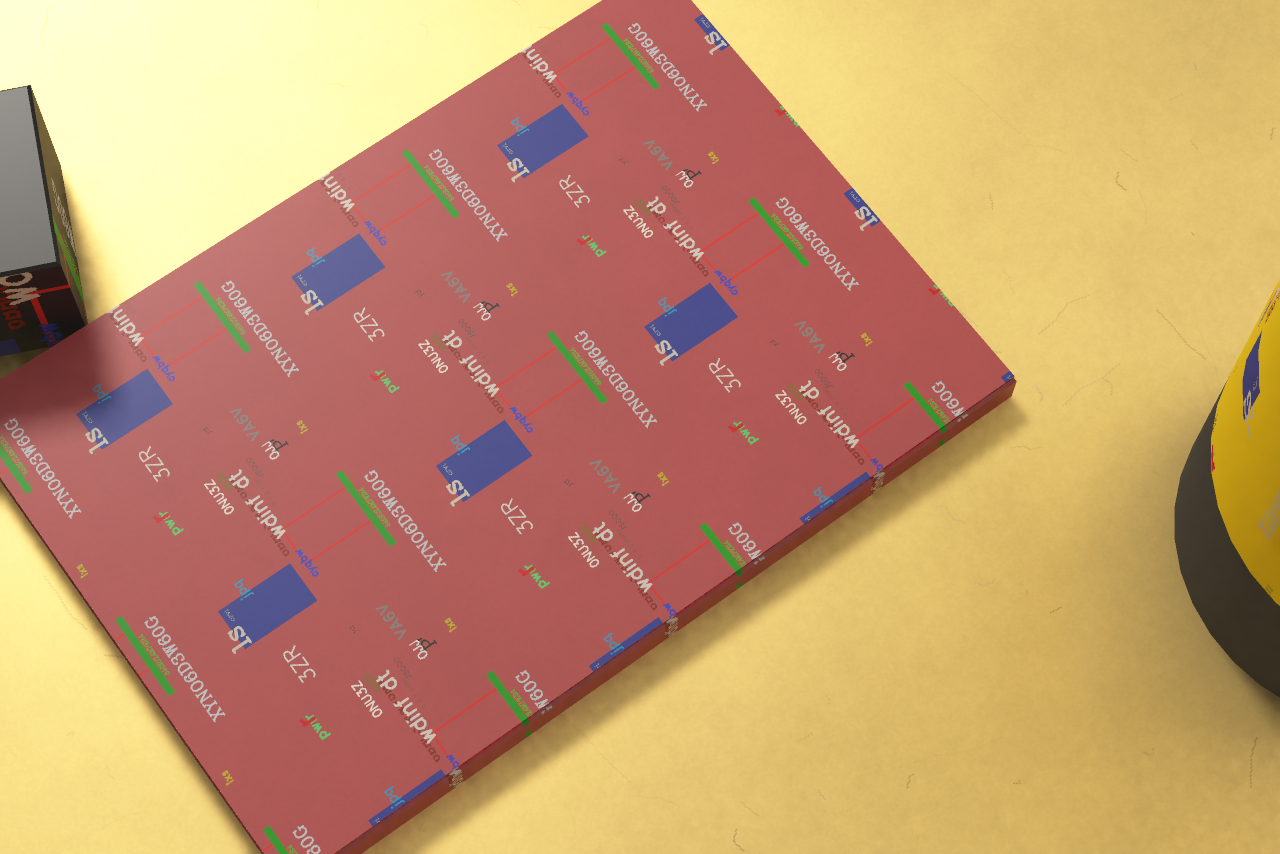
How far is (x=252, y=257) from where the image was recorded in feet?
2.047

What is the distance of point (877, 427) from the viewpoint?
2.002ft

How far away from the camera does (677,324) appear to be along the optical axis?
0.619 meters

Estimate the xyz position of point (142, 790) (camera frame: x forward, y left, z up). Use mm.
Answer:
(586, 105, -77)

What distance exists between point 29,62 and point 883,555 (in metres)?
0.231

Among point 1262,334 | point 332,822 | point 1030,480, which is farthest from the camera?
point 1030,480

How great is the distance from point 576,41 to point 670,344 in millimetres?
80

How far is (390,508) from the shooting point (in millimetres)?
601

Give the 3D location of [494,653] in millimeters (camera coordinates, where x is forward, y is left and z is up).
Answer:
(589, 31, -48)

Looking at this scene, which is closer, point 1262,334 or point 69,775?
point 1262,334

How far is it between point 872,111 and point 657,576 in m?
0.130

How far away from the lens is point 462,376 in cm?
61.3

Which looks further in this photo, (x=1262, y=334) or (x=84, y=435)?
(x=84, y=435)

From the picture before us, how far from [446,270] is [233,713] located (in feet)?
0.366

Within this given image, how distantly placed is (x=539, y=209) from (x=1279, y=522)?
0.185m

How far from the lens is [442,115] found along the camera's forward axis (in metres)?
0.638

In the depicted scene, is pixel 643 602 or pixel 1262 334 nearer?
pixel 1262 334

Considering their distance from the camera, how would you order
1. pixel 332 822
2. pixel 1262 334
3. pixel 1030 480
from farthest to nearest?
pixel 1030 480
pixel 332 822
pixel 1262 334

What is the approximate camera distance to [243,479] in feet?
1.979

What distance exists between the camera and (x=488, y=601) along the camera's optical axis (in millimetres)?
593

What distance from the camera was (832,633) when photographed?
602 millimetres

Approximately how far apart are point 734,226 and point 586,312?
0.130ft

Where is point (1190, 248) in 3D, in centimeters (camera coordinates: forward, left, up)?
(63.9, -12.6, 4.1)
